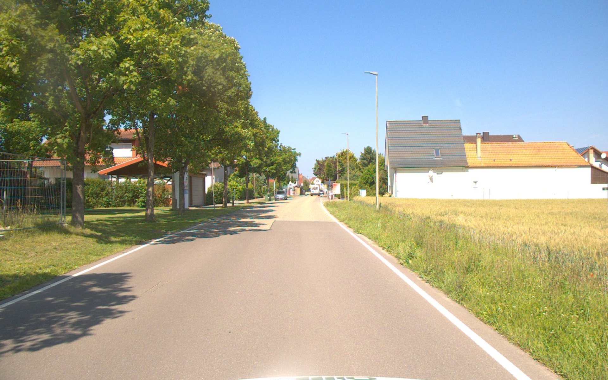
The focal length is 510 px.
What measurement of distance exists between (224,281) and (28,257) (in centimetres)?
529

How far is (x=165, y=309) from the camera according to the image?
6.73 metres

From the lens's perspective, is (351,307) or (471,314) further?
(351,307)

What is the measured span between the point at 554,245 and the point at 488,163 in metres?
56.0

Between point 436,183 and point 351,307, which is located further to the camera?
point 436,183

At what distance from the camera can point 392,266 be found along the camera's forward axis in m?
10.2

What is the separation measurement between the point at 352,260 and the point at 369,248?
7.75 feet

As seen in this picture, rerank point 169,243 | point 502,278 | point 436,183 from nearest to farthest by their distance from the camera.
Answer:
point 502,278 < point 169,243 < point 436,183

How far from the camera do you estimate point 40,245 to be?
12.4 m

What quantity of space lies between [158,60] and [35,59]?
3.09m

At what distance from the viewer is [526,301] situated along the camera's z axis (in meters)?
6.01

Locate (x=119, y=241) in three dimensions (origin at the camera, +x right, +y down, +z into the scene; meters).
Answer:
(-5.59, 1.52, 15.07)

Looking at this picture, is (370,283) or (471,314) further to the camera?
(370,283)

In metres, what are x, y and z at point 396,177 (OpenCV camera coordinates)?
(10.76, -1.05, 62.97)

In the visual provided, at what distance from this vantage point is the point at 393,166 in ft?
206

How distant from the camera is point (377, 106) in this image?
3055 centimetres

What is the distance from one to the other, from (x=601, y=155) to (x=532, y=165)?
2422 centimetres

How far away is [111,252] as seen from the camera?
13.0m

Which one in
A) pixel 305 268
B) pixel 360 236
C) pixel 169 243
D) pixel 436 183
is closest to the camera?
pixel 305 268

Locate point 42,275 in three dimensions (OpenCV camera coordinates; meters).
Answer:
(-4.94, 1.56, 9.47)

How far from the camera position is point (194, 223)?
940 inches

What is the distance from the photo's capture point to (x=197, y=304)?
6.96 m

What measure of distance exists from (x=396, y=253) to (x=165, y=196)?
115ft
